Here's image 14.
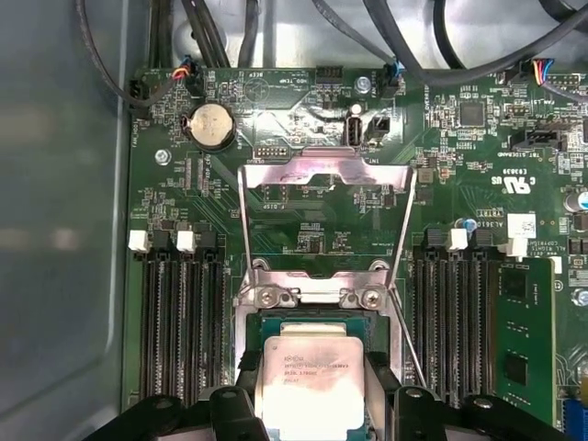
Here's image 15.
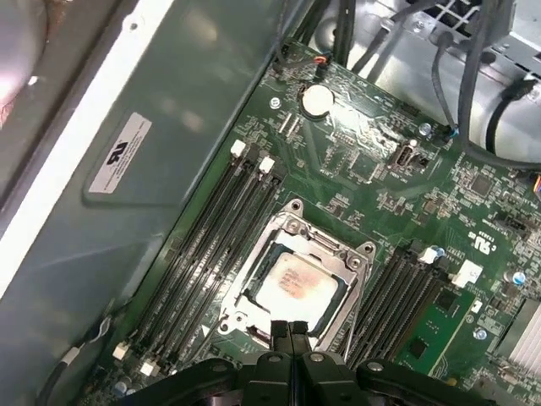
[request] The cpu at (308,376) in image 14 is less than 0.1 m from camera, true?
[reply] no
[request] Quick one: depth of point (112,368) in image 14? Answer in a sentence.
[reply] The depth of point (112,368) in image 14 is 0.162 m.
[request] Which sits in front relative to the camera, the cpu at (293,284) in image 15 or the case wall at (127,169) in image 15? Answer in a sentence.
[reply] Between the case wall at (127,169) in image 15 and the cpu at (293,284) in image 15, the nearer to the camera turns out to be the case wall.
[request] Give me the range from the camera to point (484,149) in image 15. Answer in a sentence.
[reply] The camera sees point (484,149) in image 15 at a depth of 0.234 m.
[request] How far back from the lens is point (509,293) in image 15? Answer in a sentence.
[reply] From where the picture was taken, point (509,293) in image 15 is about 0.217 m away.
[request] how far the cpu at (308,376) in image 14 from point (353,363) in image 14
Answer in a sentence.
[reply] From the cpu at (308,376) in image 14 to point (353,363) in image 14 it is 0.020 m.
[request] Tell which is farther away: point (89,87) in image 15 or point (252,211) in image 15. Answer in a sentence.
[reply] When point (89,87) in image 15 and point (252,211) in image 15 are compared by camera distance, the farther is point (252,211) in image 15.
